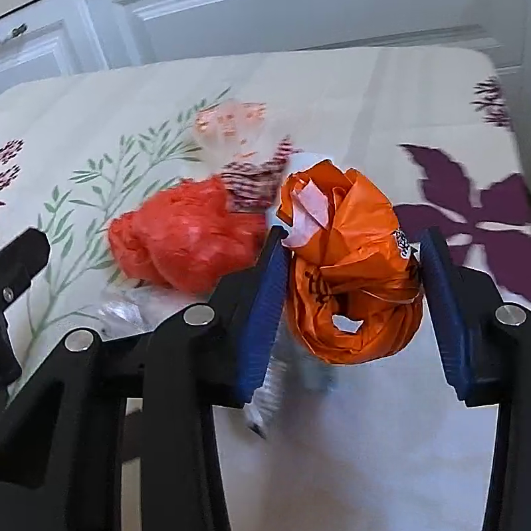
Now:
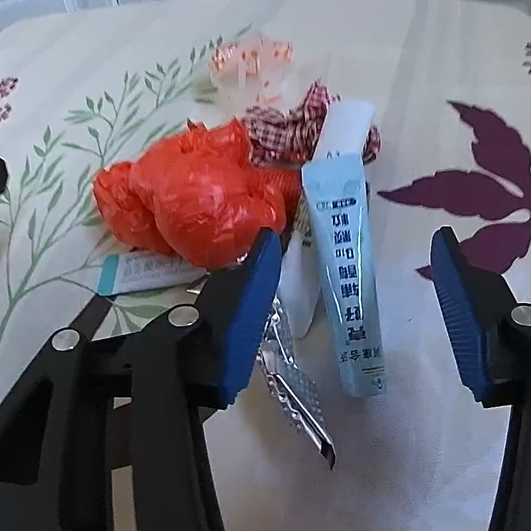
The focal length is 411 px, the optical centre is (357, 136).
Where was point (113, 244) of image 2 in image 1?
[122, 282]
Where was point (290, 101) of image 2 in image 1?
[263, 155]
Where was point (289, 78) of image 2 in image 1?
[264, 135]
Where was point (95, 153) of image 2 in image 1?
[99, 207]
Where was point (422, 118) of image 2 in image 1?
[378, 162]
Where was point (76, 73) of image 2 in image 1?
[77, 136]
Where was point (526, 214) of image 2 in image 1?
[465, 238]
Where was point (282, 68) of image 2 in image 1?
[256, 127]
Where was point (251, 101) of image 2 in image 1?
[230, 157]
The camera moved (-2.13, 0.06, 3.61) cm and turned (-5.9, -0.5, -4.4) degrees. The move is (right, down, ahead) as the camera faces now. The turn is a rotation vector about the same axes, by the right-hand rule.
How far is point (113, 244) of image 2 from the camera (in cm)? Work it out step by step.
Same point in image 1: (122, 282)
Lens distortion: too large to triangulate
Depth ~ 17.3 cm
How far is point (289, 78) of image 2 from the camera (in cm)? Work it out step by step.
Same point in image 1: (264, 135)
Lens distortion: small
Corrected for the turn = (264, 135) rotated by (5.9, 0.5, 4.4) degrees = (269, 86)
Disparity in x = 269 - 289 = -20 px
Pixels from centre = 269 - 357 = -88 px
Depth = (focal length * move right - pixels from centre * move ahead) / disparity = (411 * (-2.13) - (-88) * 3.61) / (-20) = (-875.43 - (-317.68)) / (-20) = -557.75 / (-20) = 27.9 cm
